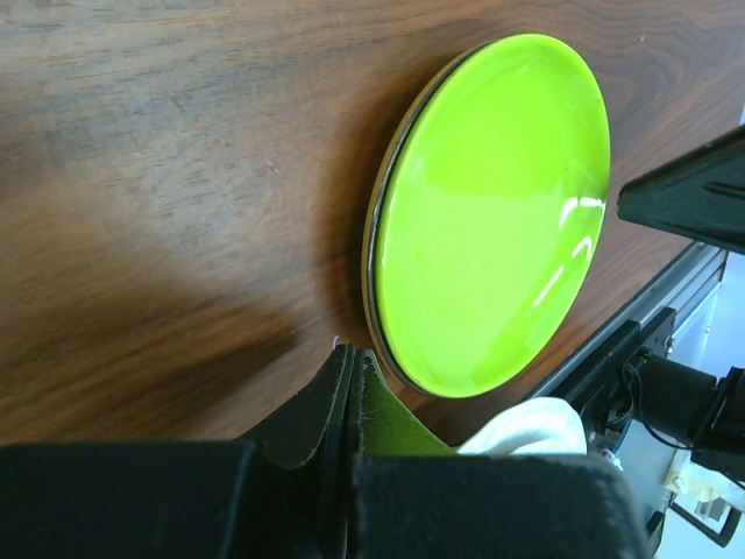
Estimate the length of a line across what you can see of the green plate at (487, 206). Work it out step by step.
Physical size ≈ 14.2 cm
Edges: (441, 395), (530, 35)
Size in the image = √((530 - 441)² + (395 - 35)²) = 371 px
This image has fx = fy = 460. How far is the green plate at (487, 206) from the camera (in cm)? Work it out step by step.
Distance = focal length × physical size / size in the image = 460 × 14.2 / 371 = 17.6 cm
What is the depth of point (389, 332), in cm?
16.3
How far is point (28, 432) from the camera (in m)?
0.112
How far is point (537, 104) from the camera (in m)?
0.190
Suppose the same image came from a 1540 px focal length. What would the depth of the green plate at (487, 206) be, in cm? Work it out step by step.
Distance = focal length × physical size / size in the image = 1540 × 14.2 / 371 = 58.9 cm
